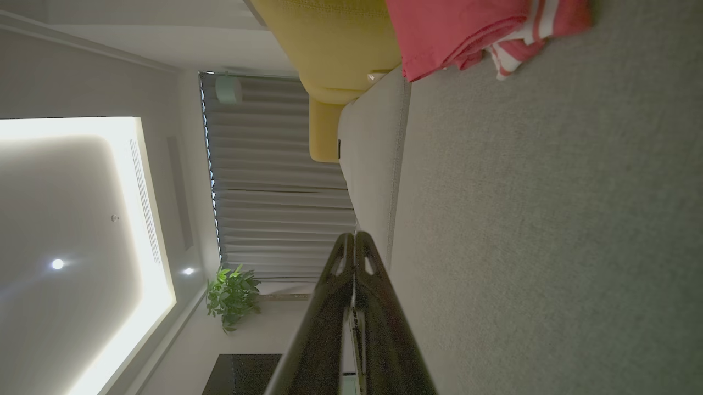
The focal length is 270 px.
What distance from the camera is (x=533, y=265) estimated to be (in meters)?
0.149

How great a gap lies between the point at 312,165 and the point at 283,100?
92.9 centimetres

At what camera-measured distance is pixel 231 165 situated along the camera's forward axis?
3764 millimetres

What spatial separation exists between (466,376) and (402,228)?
205 millimetres

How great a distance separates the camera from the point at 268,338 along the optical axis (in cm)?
321.5

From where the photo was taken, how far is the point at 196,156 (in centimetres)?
363.8

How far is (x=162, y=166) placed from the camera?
314.9 centimetres

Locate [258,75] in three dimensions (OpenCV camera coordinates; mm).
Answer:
(-1169, -1812, 3375)

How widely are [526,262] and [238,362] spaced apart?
3.238 m

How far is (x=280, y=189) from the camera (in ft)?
12.876

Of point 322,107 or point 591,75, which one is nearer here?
point 591,75

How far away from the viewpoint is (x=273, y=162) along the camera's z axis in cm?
378.9

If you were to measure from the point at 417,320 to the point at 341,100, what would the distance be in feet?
6.594

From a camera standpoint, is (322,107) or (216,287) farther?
(216,287)

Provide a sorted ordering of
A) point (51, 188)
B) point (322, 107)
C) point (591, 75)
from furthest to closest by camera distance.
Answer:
point (322, 107) > point (51, 188) > point (591, 75)

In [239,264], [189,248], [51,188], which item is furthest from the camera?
[239,264]

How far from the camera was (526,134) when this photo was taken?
0.507 ft

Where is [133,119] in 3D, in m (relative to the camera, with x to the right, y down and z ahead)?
(-2.141, -0.980, 2.585)

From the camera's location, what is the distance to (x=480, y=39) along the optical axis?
16.1 cm

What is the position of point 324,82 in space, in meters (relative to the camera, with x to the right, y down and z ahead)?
(-0.134, -0.683, 1.338)

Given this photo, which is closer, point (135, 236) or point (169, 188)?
point (135, 236)

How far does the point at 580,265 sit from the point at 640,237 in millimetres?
28

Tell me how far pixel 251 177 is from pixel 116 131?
1626mm
